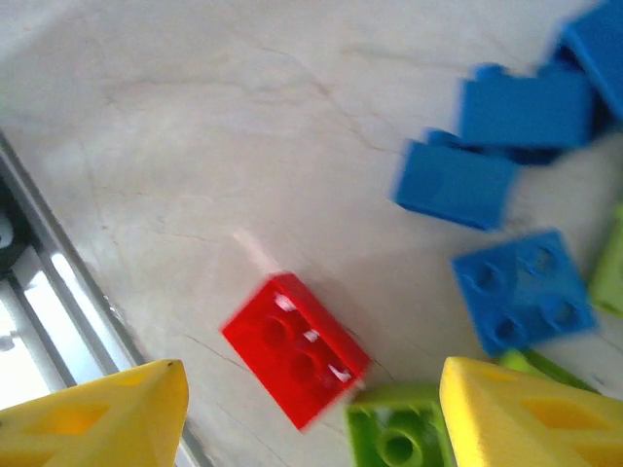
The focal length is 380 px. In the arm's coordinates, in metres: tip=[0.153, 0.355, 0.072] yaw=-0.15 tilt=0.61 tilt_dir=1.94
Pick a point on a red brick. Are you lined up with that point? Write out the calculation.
Red brick: pixel (297, 345)
Going straight down, the gripper lands at: (354, 341)
Error right in the image ≈ -0.020 m
Error up in the image ≈ -0.002 m
Image right, in the arm's axes = (cos(yaw), sin(yaw)) = (cos(-0.15), sin(-0.15)) = (0.989, -0.149)
Image up, in the arm's axes = (-sin(yaw), cos(yaw)) = (0.149, 0.989)
Move = error right · image right + error up · image up = -0.020 · (0.989, -0.149) + (-0.002) · (0.149, 0.989) = (-0.020, 0.001) m
Target = tip + move = (0.153, 0.355) + (-0.020, 0.001) = (0.133, 0.356) m
Distance to move = √((-0.020)² + 0.001²) = 0.02002 m
Lined up (within 0.02 m)? 0.02002 ≥ 0.02, so no
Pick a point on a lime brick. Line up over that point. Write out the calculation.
Lime brick: pixel (394, 433)
Going straight down, the gripper lands at: (354, 341)
Error right in the image ≈ 0.013 m
Error up in the image ≈ -0.028 m
Image right, in the arm's axes = (cos(yaw), sin(yaw)) = (cos(-0.15), sin(-0.15)) = (0.989, -0.149)
Image up, in the arm's axes = (-sin(yaw), cos(yaw)) = (0.149, 0.989)
Move = error right · image right + error up · image up = 0.013 · (0.989, -0.149) + (-0.028) · (0.149, 0.989) = (0.009, -0.030) m
Target = tip + move = (0.153, 0.355) + (0.009, -0.030) = (0.162, 0.325) m
Distance to move = √(0.009² + (-0.030)²) = 0.031 m
Lined up before the move (within 0.02 m)? 0.031 ≥ 0.02, so no
